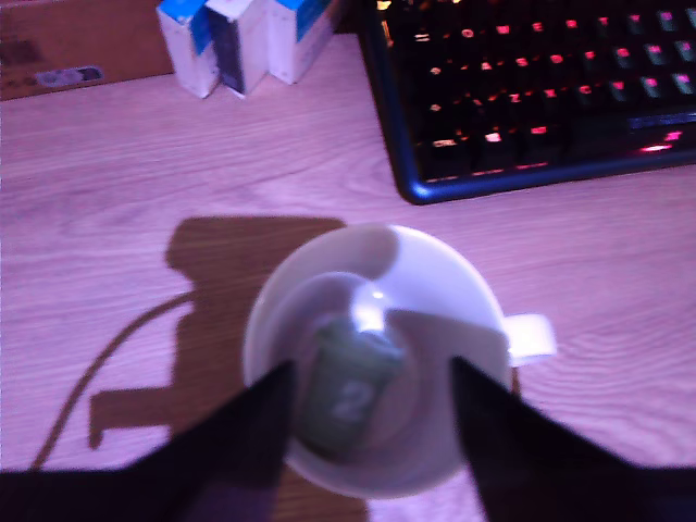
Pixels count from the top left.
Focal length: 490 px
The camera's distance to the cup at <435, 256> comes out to 16.3 centimeters.
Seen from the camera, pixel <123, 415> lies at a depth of 20.5 centimeters.
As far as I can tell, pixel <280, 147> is 25.7 centimeters from the camera.
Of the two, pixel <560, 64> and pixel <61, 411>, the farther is pixel <560, 64>.
